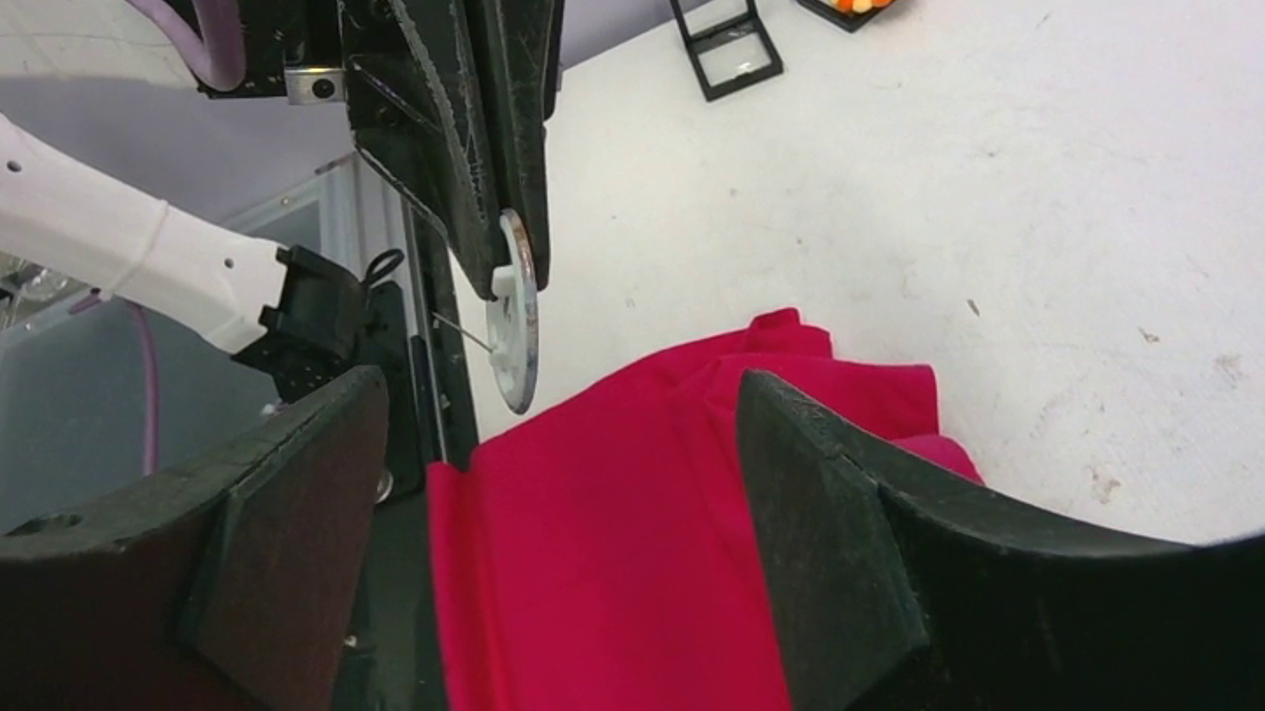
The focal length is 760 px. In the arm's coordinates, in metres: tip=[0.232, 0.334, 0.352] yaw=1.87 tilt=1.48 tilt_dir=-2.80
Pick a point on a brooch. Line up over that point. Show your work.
Brooch: at (514, 316)
Where the gripper would land: (789, 657)
Error right in the image ≈ -0.011 m
Error up in the image ≈ 0.017 m
Image right, in the arm's axes = (cos(yaw), sin(yaw)) = (cos(1.87), sin(1.87)) = (-0.295, 0.956)
Image up, in the arm's axes = (-sin(yaw), cos(yaw)) = (-0.956, -0.295)
Move = error right * image right + error up * image up = -0.011 * (-0.295, 0.956) + 0.017 * (-0.956, -0.295) = (-0.013, -0.016) m
New position = tip + move = (0.232, 0.334) + (-0.013, -0.016) = (0.219, 0.318) m
Length of the move = sqrt((-0.013)^2 + (-0.016)^2) = 0.021 m
Already lined up (within 0.02 m)? 0.021 >= 0.02, so no
